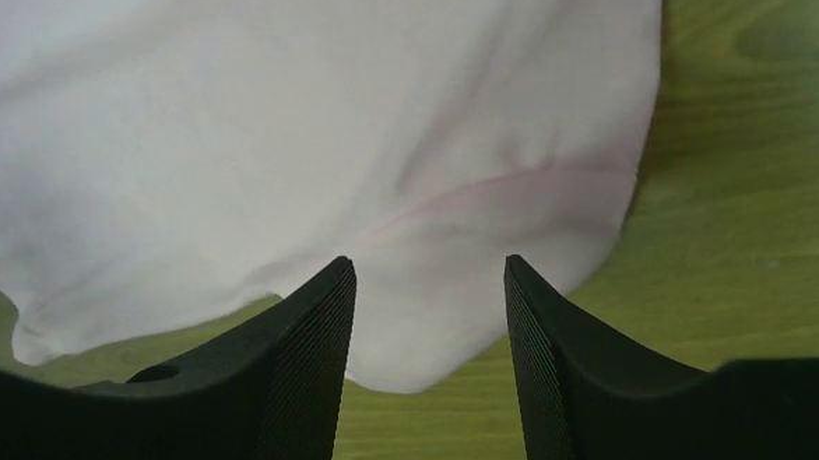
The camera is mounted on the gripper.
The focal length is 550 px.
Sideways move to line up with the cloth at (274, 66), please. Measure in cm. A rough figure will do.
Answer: It comes to 6 cm to the left.
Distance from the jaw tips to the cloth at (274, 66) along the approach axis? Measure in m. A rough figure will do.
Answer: 0.10 m ahead.
